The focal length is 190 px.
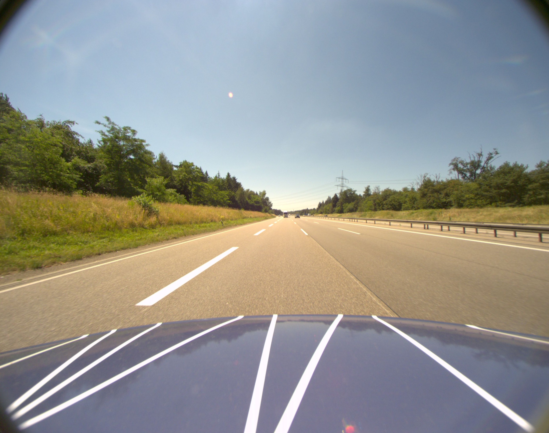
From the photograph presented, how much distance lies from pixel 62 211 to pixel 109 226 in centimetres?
196

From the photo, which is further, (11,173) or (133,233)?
(11,173)

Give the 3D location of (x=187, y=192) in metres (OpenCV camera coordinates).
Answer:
(-23.64, -7.12, 51.91)

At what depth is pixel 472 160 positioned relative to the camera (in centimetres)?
6931

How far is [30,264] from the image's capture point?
20.4 ft

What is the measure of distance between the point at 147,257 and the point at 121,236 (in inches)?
174

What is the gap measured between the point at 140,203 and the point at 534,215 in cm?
4840

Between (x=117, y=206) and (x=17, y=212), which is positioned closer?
(x=17, y=212)

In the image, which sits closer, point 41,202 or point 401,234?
point 41,202

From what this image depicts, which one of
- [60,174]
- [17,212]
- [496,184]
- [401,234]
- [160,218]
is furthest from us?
[496,184]

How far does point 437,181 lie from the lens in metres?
70.7

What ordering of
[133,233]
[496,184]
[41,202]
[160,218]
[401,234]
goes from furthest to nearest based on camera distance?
[496,184], [160,218], [401,234], [133,233], [41,202]

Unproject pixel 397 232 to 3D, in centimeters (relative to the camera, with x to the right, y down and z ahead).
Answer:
(977, 109, 1543)

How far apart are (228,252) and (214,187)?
177 feet

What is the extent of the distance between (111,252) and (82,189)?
22567 millimetres

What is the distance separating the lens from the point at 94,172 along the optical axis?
25.6 meters

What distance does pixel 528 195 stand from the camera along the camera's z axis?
44049mm

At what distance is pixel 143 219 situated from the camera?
13962 millimetres

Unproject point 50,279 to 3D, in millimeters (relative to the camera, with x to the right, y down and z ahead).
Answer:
(-6447, 1735, 5516)

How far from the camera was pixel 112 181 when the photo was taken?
964 inches

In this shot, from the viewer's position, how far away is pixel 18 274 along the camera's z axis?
5597mm

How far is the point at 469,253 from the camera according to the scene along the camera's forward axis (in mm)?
7378

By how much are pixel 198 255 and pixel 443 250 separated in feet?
33.7
